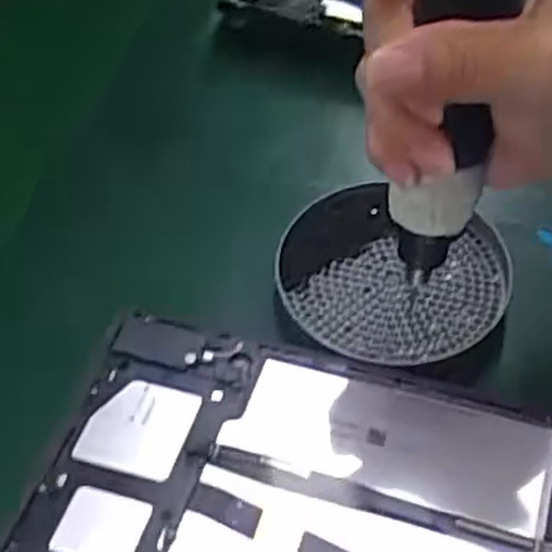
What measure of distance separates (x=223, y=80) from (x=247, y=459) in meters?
0.26

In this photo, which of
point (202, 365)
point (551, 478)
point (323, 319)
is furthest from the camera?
point (323, 319)

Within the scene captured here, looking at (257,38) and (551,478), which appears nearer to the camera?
(551,478)

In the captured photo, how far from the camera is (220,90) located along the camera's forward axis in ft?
1.66

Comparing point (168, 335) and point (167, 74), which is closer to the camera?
point (168, 335)

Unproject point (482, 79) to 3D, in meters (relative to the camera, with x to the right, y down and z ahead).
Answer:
(0.064, -0.060, 0.252)

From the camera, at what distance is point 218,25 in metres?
0.53

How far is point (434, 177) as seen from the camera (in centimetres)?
29.2

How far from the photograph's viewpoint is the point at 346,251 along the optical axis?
0.42m

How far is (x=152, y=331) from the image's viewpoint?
37.2 cm

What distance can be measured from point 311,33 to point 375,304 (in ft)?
0.66

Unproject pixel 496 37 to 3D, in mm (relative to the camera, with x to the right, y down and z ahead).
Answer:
(68, -74, 255)

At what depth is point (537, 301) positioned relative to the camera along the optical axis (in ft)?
1.36

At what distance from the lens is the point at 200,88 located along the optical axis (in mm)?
507

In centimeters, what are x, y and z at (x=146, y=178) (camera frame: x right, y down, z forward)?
(-7.5, -5.6, 49.9)

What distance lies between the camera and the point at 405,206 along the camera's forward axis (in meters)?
0.30

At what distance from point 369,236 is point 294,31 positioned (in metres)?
0.16

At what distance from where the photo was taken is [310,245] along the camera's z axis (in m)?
0.42

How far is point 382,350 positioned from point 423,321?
2.7cm

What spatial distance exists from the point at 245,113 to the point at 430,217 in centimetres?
22.9

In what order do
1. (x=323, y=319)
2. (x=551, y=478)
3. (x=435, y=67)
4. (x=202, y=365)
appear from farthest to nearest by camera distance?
(x=323, y=319) → (x=202, y=365) → (x=551, y=478) → (x=435, y=67)

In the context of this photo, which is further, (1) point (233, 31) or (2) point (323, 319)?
(1) point (233, 31)

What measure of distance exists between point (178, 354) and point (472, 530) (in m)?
0.15
